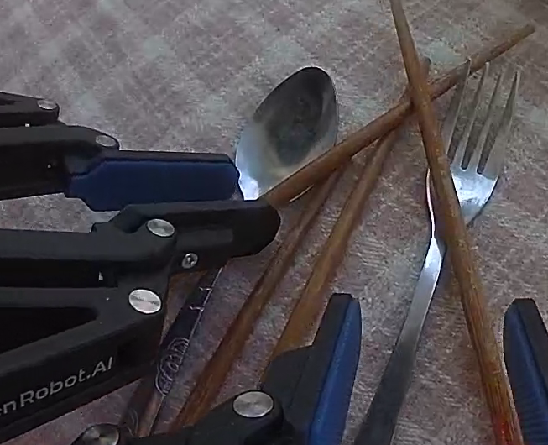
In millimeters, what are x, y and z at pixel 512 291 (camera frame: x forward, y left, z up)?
(151, -75, -23)

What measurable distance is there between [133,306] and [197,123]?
109 mm

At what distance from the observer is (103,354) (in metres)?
0.094

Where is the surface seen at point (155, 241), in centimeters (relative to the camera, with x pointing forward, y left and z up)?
(12.1, 2.8, -0.5)

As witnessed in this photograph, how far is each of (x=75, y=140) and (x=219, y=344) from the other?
0.076 m

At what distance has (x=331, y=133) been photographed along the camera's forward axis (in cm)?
17.8

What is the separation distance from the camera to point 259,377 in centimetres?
15.9

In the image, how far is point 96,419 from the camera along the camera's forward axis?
0.166m

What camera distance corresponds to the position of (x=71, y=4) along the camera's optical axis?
0.245m

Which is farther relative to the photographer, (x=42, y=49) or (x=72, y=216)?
(x=42, y=49)

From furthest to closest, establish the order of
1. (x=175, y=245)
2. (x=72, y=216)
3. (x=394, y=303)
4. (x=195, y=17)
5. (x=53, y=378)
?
(x=195, y=17), (x=72, y=216), (x=394, y=303), (x=175, y=245), (x=53, y=378)

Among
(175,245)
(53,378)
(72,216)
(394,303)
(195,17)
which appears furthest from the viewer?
(195,17)

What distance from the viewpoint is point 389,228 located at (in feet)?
0.550

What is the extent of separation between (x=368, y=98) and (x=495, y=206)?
0.062 metres

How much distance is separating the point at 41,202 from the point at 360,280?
0.442 feet

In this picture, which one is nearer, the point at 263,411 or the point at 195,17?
the point at 263,411

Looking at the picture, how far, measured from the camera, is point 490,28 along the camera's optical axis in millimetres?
188

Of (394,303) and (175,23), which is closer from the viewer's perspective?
(394,303)

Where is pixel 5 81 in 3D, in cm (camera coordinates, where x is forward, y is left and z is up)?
(23.6, 14.4, 6.6)

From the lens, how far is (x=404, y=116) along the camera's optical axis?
17.9cm

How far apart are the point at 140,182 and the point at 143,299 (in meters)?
0.053

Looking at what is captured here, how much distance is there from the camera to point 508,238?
15.7 centimetres

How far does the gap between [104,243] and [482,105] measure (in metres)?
0.140
